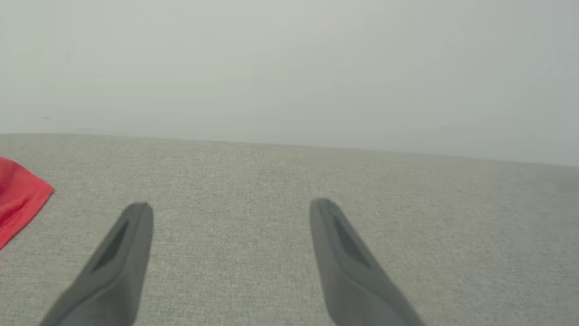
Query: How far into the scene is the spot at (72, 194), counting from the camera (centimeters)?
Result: around 33.7 cm
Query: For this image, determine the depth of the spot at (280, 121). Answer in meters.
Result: around 0.689 m
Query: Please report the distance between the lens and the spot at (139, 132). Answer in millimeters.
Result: around 692 mm
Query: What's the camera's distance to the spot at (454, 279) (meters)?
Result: around 0.291 m
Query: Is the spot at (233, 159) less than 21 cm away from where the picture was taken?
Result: no
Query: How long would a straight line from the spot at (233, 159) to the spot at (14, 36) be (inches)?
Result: around 18.3 in
